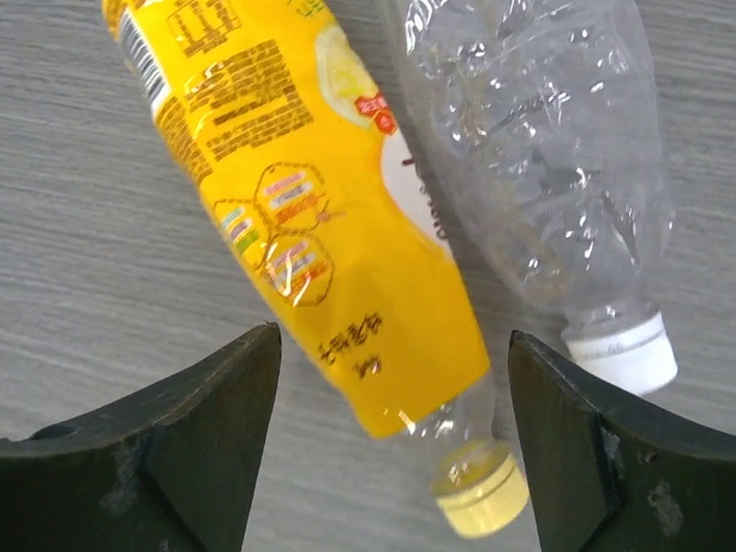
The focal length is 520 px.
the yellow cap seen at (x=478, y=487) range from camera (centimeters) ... 17
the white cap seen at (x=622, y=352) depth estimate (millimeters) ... 157
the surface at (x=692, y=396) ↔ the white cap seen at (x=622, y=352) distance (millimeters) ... 58
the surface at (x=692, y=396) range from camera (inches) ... 7
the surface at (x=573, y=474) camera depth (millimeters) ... 90
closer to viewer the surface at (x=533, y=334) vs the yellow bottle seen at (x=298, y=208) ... yellow bottle seen at (x=298, y=208)
